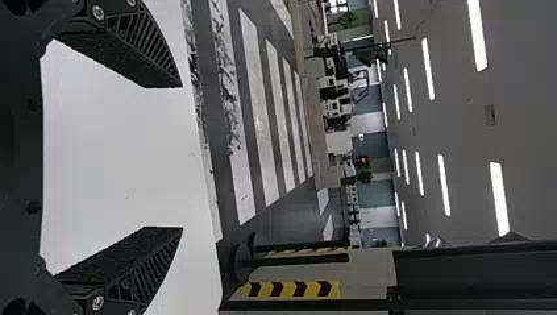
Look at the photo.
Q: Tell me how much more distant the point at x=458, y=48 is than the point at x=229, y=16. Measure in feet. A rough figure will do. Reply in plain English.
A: The point at x=458, y=48 sits 4 feet further back.
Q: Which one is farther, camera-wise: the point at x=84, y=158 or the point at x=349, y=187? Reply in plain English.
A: It would be the point at x=349, y=187.
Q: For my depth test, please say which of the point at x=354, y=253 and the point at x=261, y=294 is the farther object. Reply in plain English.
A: Farther: the point at x=354, y=253
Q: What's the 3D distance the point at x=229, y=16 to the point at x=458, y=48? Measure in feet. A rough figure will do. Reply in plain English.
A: About 11 feet.
